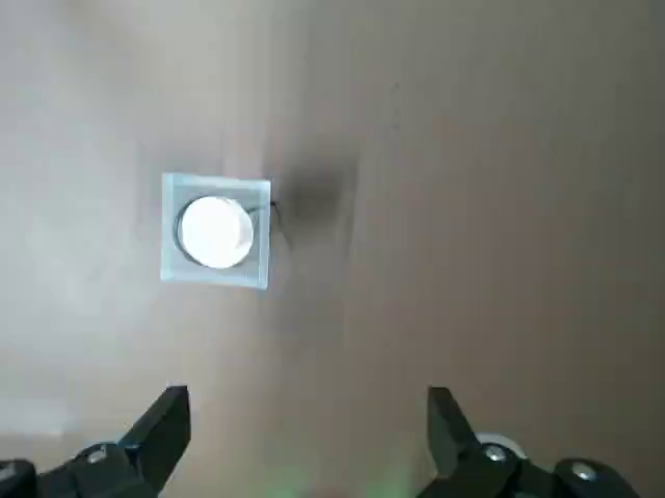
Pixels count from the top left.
The spot at x=405, y=123 has a depth from the camera of 566 mm.
Measured from the camera, the spot at x=386, y=270 is 602 mm away.
In camera coordinates, the spot at x=262, y=321 has a depth of 618 mm.
Between the spot at x=164, y=234 and the spot at x=467, y=223, the one more in the foreground is the spot at x=164, y=234.
Relative to the camera, the spot at x=12, y=185 sits at a depth of 591 mm.
